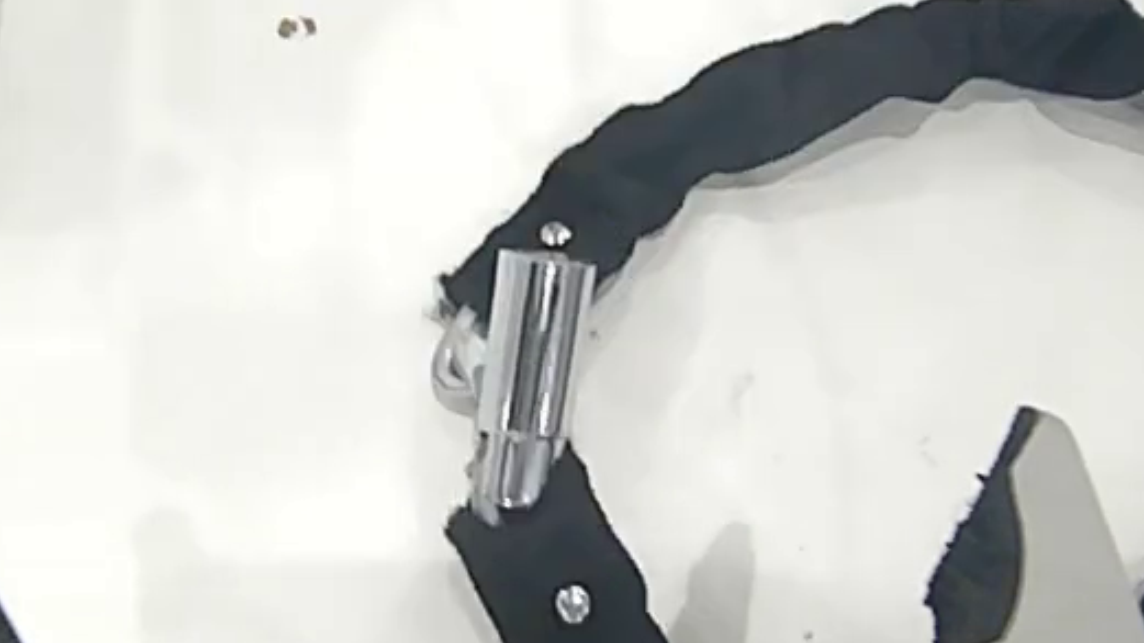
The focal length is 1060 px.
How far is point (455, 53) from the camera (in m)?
0.25
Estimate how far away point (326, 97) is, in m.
0.25
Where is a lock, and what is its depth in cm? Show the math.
Pixel: (530, 378)
Edge pixels: (506, 513), (549, 250)
Size in the image = √((549 - 506)² + (513 - 250)²) = 266 px
Actual size ≈ 5.0 cm
Distance = focal length · actual size / size in the image = 1060 · 5.0 / 266 = 19.9 cm
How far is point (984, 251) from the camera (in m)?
0.23
